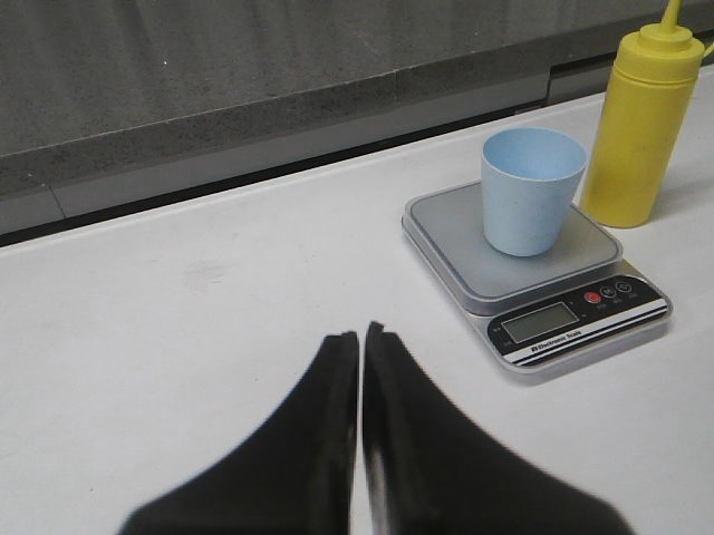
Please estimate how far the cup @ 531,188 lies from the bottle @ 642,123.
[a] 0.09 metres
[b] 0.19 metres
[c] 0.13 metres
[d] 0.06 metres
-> [c]
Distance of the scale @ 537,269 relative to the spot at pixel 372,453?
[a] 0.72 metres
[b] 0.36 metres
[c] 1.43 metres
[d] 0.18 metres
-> [b]
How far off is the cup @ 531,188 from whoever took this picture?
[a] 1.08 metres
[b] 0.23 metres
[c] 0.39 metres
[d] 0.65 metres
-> [c]
